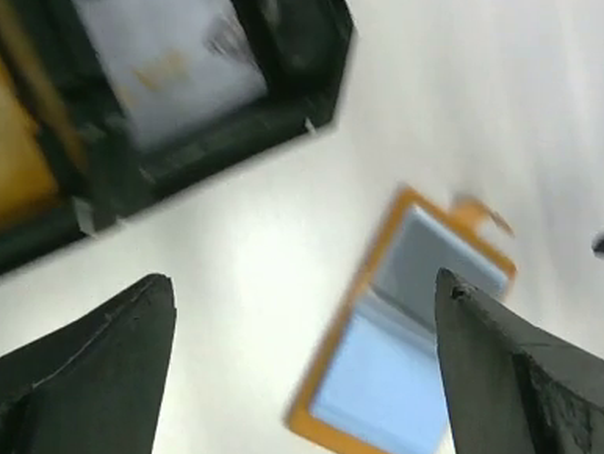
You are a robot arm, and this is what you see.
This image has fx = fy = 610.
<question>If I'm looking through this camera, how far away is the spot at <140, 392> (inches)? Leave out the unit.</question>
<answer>4.7</answer>
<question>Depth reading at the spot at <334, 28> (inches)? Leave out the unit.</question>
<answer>10.7</answer>
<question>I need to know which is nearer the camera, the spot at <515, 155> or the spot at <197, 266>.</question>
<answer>spot at <197, 266></answer>
